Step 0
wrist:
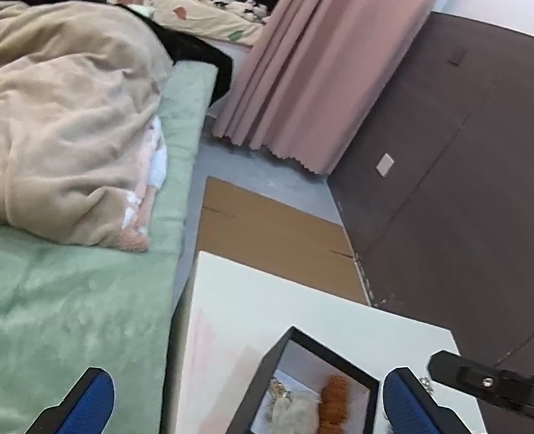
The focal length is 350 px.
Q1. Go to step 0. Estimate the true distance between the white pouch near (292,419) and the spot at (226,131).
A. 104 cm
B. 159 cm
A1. B.

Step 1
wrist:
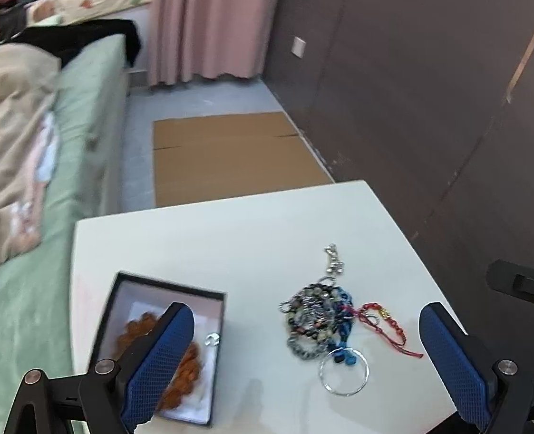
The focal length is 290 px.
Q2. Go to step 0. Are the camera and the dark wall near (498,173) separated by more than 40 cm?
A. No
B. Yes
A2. B.

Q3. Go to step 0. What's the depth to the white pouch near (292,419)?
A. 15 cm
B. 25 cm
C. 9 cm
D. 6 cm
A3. B.

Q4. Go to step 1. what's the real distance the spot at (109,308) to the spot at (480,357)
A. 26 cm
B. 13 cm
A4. A.

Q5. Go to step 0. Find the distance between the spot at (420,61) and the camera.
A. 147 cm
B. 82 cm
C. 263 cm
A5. A.

